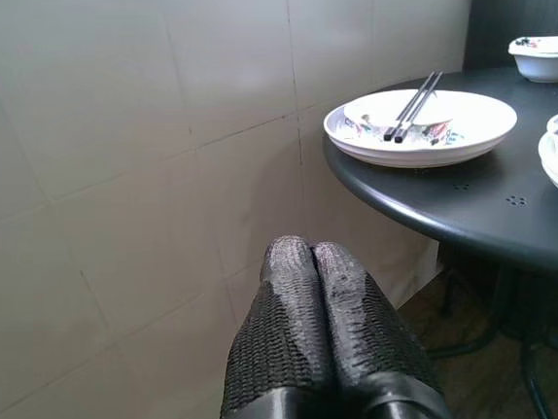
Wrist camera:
Input: What's the z-distance of the point at (7, 77) from the camera?
1: 653 mm 2: 388 mm
Output: 2
Input: Taking the point at (293, 187) as the reference, how far behind it is the point at (493, 381) in depth?
1: 866 mm 2: 207 mm 3: 423 mm 4: 1772 mm
Output: 2
Input: depth check: the point at (14, 222) vs the point at (537, 227), which is farther
1: the point at (14, 222) 2: the point at (537, 227)
Output: 1
Input: Depth to the point at (557, 344), please.
1: 234 mm 2: 823 mm 3: 439 mm
Output: 2
Input: What depth does the camera see the point at (48, 304) at?
1: 853 mm 2: 492 mm
Output: 2
Input: I need the actual distance from the point at (537, 227) to the point at (48, 304), not the on-screen one.
1: 536 mm 2: 1164 mm
Output: 1
Input: Give the 3D distance separating the point at (14, 222) and the point at (293, 187).
1: 1289 mm 2: 415 mm 3: 2273 mm 4: 731 mm
Output: 2
Input: Give me the direct distance from the point at (7, 77) to the point at (493, 381).
1: 2314 mm 2: 1065 mm
Output: 2
